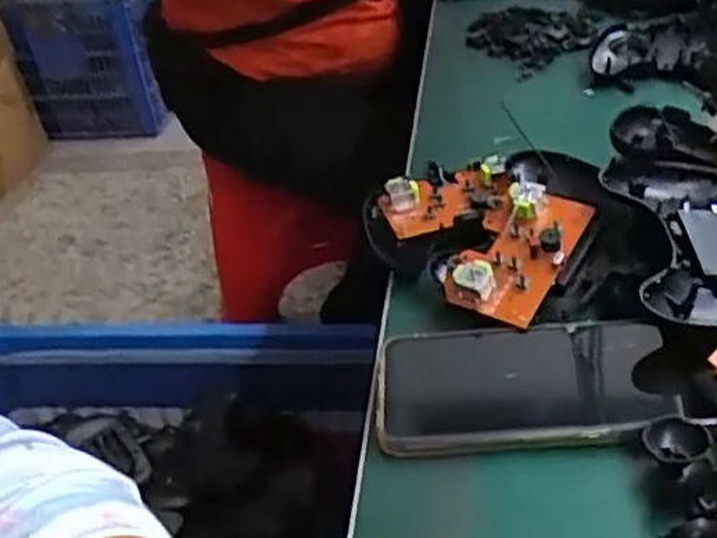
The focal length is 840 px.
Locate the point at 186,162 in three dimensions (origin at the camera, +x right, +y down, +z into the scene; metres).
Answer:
(-0.567, -0.350, 2.797)

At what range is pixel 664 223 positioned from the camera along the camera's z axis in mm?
446

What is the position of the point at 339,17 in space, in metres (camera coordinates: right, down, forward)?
(-0.024, -0.317, 1.061)

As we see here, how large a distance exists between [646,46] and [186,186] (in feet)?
5.825

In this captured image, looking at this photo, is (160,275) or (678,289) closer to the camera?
(678,289)

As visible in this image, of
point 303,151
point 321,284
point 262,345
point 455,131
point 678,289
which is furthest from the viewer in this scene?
point 321,284

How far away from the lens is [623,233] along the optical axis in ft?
1.553

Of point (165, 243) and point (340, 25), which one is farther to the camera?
point (165, 243)

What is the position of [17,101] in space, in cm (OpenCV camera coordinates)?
(-94.2, -46.2, 236.2)

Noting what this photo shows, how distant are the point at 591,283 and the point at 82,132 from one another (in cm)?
254.4

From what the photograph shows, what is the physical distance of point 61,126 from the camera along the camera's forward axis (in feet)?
8.999

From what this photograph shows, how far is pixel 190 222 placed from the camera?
2228 mm

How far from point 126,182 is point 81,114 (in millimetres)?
427

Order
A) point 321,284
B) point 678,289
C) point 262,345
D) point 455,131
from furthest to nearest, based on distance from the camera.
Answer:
point 321,284
point 262,345
point 455,131
point 678,289

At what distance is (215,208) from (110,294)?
773 mm

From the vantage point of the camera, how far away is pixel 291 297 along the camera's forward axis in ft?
6.308

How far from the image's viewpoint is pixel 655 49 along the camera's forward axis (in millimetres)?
767

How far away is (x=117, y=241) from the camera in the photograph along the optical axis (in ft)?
7.628

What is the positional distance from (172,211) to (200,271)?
0.258 m

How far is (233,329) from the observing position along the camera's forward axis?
3.436ft

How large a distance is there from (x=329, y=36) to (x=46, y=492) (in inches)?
35.62

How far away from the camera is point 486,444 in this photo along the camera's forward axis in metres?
0.391

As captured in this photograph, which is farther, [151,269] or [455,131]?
[151,269]
